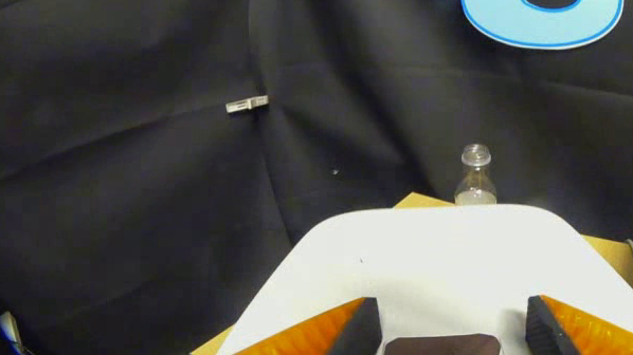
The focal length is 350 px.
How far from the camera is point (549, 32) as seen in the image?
37.8 cm

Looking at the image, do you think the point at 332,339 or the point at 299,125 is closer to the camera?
the point at 332,339

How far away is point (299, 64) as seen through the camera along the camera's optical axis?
2.529ft

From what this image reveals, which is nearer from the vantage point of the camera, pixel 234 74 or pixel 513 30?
pixel 513 30

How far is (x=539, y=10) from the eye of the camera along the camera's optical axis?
372 millimetres

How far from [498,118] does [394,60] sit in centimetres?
23.5

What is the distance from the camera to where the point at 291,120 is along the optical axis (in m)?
0.867

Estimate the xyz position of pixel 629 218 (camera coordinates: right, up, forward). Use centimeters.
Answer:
(54.3, -9.8, 40.8)

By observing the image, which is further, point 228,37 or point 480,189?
point 228,37

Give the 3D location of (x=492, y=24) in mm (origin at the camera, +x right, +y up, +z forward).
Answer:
(263, 285, 437)

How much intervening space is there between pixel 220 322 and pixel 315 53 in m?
0.888

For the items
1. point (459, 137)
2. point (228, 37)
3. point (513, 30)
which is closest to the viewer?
point (513, 30)

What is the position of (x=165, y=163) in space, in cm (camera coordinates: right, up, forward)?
(-37.5, 3.1, 76.8)

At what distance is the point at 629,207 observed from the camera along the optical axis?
402mm

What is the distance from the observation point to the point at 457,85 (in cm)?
53.4

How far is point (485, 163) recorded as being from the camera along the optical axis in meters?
0.410

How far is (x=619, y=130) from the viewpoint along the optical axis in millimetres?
365

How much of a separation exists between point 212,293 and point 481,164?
0.835m

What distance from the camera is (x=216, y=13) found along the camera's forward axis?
2.358ft

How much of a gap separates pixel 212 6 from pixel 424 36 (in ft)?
1.724

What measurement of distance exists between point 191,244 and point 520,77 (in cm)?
86.4

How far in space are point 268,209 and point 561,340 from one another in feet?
2.975

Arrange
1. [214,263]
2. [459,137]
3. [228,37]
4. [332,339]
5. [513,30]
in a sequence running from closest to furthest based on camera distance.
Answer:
[332,339] < [513,30] < [459,137] < [228,37] < [214,263]
